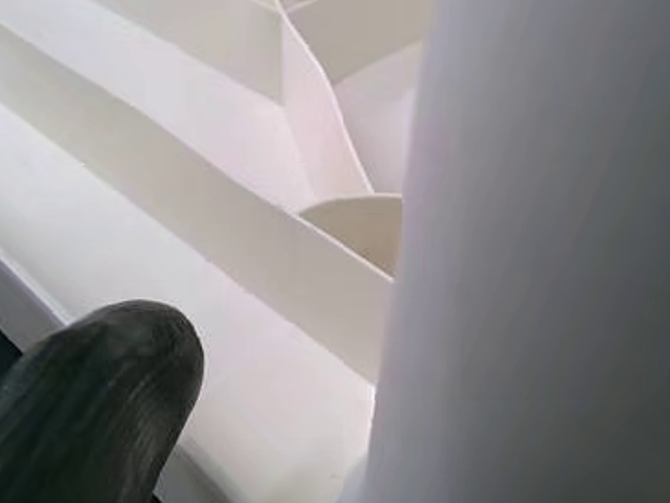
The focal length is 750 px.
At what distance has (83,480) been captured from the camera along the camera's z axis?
0.213 feet

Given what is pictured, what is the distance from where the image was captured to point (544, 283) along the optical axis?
65 mm

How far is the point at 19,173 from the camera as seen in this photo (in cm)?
17.2

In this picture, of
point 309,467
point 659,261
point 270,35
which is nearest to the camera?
point 659,261

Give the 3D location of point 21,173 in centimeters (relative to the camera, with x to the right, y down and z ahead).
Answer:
(-7.3, -1.8, 17.2)

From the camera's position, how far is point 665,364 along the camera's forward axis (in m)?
0.057

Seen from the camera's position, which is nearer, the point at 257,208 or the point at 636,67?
the point at 636,67

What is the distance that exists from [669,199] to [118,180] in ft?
0.451

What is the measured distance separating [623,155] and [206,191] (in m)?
0.106

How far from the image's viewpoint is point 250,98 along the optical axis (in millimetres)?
211

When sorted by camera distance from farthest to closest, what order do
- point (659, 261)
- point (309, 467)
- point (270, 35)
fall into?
point (270, 35) > point (309, 467) > point (659, 261)

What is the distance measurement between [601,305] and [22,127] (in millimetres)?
162

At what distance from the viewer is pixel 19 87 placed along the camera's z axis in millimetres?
186

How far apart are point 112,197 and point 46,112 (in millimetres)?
33

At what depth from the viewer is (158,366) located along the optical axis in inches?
3.11

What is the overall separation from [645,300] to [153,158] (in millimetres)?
125

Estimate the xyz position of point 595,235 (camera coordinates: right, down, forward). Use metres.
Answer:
(0.021, -0.001, 0.061)

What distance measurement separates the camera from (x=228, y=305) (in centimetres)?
14.5

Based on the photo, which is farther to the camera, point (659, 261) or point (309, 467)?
point (309, 467)

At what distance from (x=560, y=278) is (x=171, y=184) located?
0.367 ft

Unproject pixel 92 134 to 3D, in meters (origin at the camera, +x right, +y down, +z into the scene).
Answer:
(-0.057, -0.028, 0.175)

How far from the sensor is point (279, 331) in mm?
141
